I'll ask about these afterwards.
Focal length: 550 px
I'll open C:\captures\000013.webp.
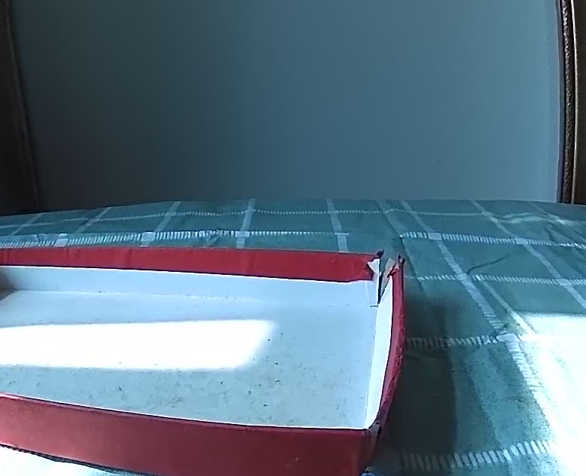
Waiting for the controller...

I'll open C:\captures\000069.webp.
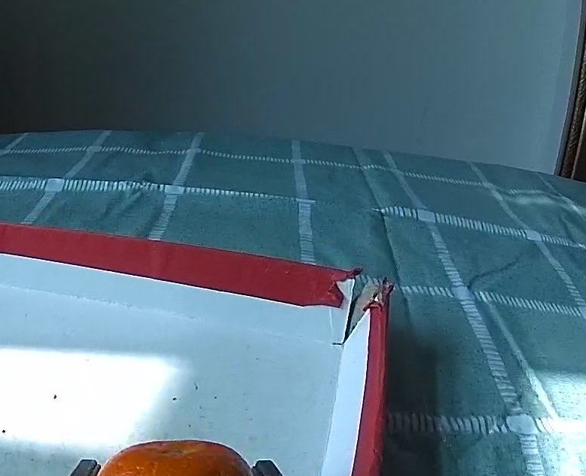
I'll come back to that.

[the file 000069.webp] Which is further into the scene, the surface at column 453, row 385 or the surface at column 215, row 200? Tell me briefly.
The surface at column 215, row 200.
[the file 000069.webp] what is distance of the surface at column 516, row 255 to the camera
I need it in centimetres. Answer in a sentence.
The camera is 37.0 cm from the surface at column 516, row 255.
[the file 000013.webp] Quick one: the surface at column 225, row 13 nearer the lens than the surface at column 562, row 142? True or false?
False.
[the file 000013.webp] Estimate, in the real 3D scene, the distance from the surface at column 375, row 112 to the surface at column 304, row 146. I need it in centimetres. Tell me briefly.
Best guess: 16.6 cm.
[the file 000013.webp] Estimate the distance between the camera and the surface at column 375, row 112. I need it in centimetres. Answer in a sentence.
That's 111.3 cm.
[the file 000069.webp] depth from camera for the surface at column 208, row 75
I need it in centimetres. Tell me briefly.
Around 103.8 cm.
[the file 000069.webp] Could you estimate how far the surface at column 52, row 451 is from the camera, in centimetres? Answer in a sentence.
It's 17.5 cm away.
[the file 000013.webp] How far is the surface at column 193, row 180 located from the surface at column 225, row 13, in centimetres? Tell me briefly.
Estimated: 38.2 cm.
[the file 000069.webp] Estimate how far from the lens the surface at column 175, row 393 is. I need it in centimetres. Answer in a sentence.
I'd say 20.9 cm.
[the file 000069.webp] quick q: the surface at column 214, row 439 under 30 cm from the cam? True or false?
True.
